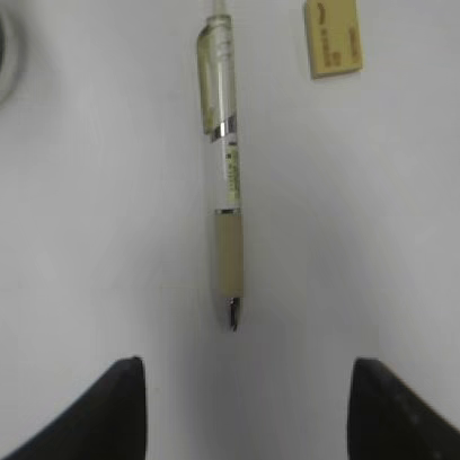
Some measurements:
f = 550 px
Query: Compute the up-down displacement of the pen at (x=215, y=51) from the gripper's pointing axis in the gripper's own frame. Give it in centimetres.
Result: up 6.7 cm
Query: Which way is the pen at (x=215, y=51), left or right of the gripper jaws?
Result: left
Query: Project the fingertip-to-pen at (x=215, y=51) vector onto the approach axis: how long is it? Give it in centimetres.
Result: 15.1 cm
